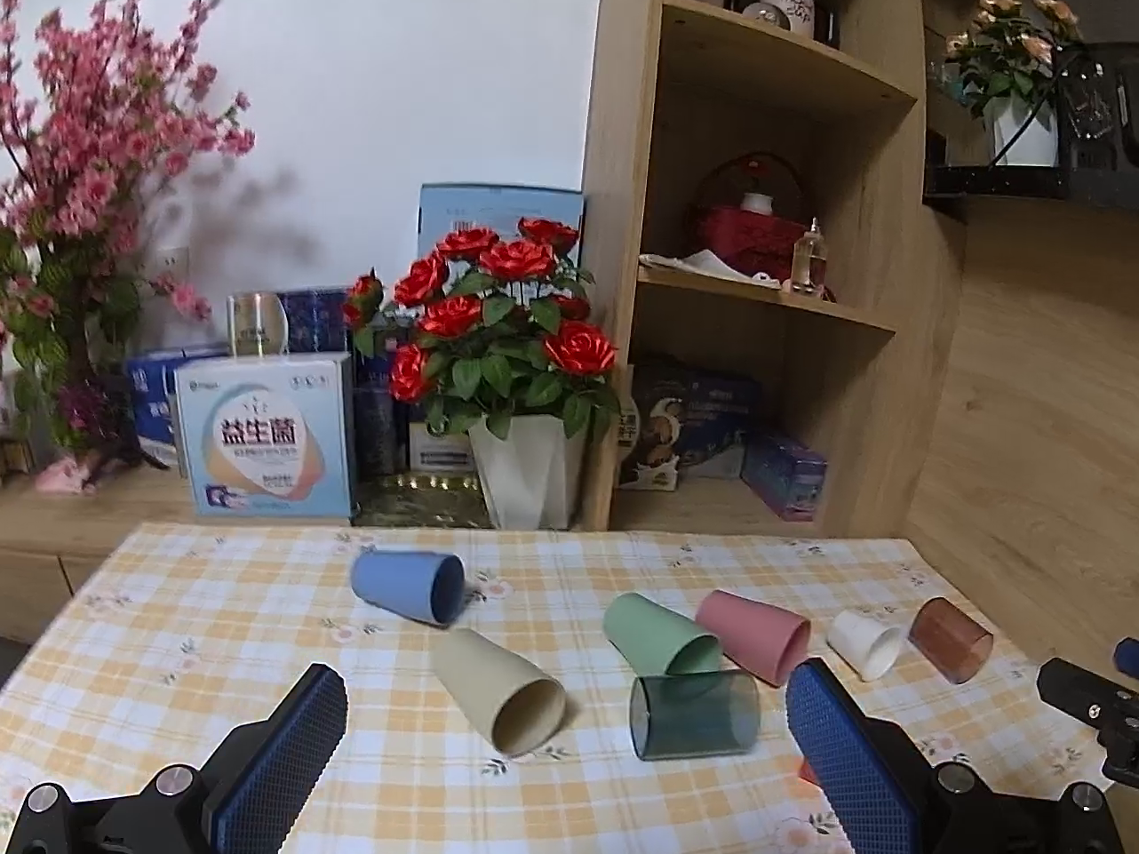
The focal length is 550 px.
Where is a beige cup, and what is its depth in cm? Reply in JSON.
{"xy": [489, 677], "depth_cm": 38.9}
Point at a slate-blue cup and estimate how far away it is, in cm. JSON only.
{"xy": [416, 585], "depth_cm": 49.9}
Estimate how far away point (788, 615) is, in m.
0.480
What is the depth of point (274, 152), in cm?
75.6
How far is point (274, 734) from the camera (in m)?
0.078
